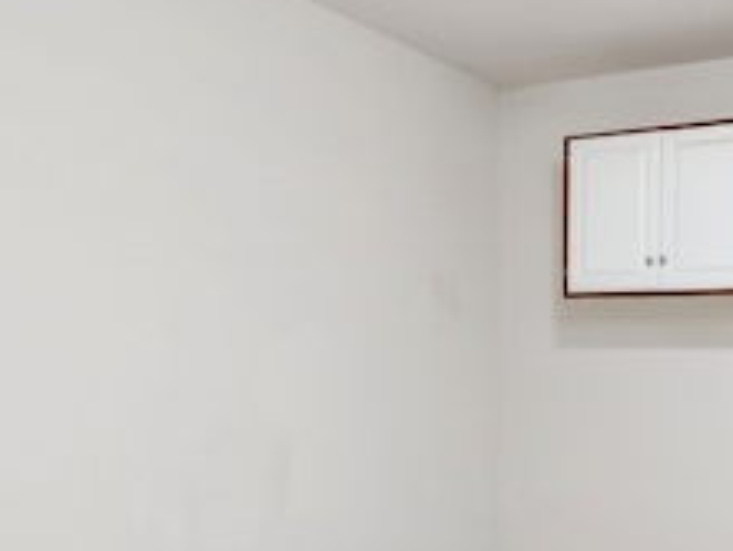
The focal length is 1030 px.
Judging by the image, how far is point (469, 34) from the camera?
416 centimetres

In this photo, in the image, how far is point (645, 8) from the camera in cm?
372

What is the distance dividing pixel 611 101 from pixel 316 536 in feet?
7.39

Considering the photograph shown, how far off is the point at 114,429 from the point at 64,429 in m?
0.16

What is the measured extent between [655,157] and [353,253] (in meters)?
1.24

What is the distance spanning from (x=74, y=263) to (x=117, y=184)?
28 centimetres

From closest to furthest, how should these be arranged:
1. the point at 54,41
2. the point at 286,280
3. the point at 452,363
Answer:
the point at 54,41
the point at 286,280
the point at 452,363

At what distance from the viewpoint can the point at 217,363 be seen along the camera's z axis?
347cm

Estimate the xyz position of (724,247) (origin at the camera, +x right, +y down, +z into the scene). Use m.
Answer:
(1.37, -0.12, 3.80)

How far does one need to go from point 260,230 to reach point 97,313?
0.70 m

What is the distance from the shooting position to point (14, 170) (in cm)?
301

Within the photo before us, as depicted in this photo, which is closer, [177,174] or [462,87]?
[177,174]

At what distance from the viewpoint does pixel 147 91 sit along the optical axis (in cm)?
335

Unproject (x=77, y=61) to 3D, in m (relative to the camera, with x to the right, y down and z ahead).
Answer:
(-0.75, -0.56, 3.19)

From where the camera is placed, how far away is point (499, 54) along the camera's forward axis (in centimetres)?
438

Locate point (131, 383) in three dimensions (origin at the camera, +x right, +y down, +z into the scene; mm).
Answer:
(-659, 329, 3215)

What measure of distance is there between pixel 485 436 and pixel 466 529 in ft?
1.44

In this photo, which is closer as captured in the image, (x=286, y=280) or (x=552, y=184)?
(x=286, y=280)

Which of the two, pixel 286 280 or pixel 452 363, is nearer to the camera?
pixel 286 280

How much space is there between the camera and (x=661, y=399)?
423 cm

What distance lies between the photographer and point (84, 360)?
311 centimetres

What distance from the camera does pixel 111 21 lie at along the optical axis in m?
3.28

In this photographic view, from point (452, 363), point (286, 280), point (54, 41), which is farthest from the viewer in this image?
point (452, 363)
